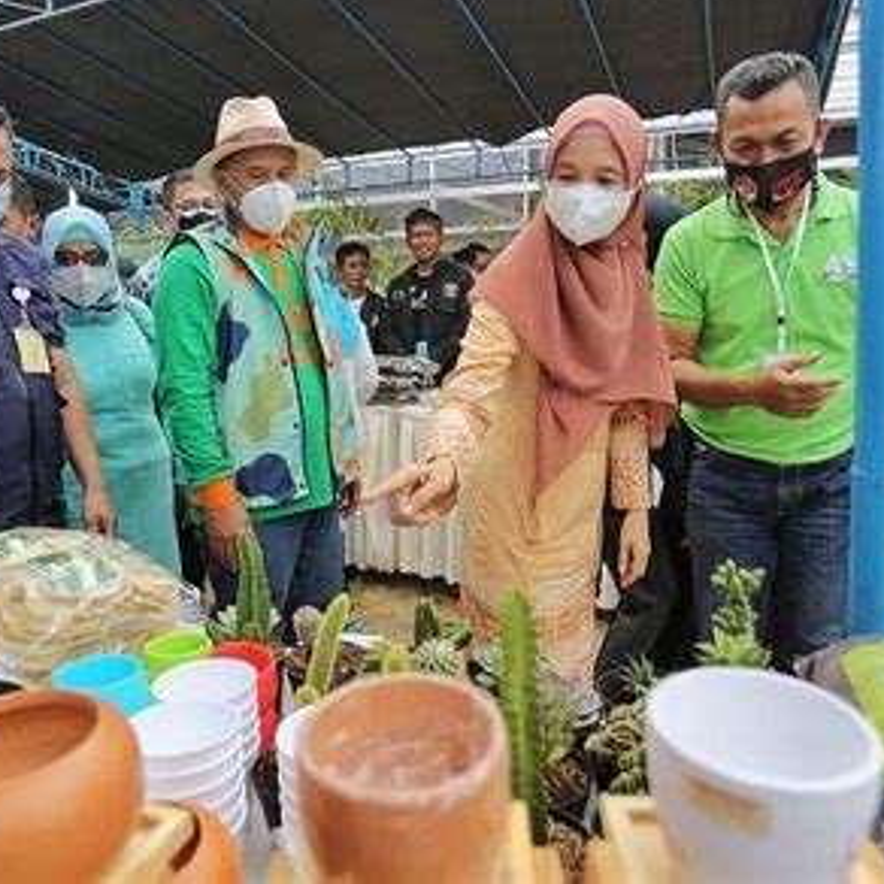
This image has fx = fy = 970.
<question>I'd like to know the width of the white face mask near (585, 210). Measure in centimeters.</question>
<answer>I'd say 12.3 cm.</answer>
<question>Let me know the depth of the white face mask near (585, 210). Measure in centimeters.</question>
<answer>145.1 cm, roughly.</answer>
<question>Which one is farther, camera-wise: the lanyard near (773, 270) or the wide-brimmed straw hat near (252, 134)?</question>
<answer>The wide-brimmed straw hat is further away.</answer>
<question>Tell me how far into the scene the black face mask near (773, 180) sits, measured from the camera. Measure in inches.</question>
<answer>About 61.4 in from the camera.</answer>
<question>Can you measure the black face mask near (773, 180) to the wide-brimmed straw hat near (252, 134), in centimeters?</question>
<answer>Close to 97.3 cm.</answer>
